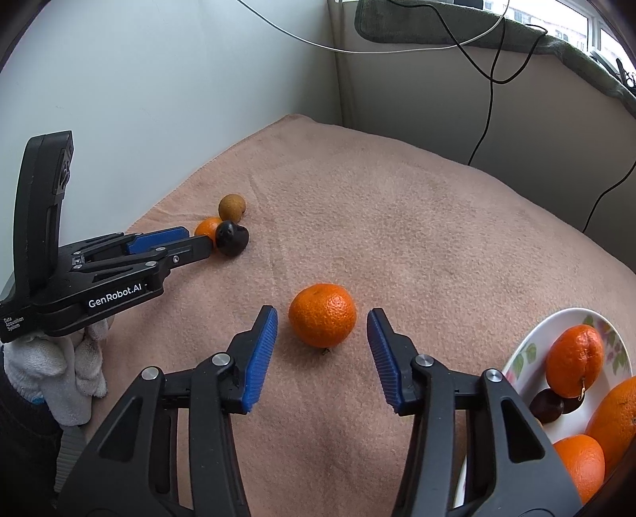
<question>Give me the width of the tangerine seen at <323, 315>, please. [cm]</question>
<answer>3.6 centimetres</answer>
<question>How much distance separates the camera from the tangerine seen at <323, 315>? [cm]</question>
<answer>12.1 centimetres</answer>
